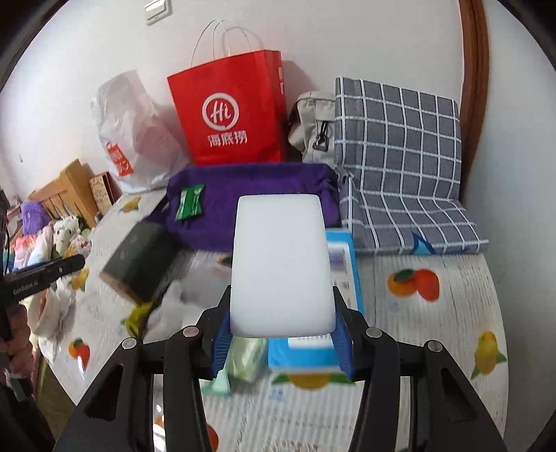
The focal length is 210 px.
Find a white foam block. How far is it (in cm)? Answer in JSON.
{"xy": [280, 295], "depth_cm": 9.9}
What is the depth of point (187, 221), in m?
0.37
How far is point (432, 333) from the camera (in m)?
0.20
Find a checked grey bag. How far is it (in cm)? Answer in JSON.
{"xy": [398, 140], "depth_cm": 30.7}
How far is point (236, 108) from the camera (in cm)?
36.8
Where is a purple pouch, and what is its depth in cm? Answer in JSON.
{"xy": [209, 231], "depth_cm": 30.2}
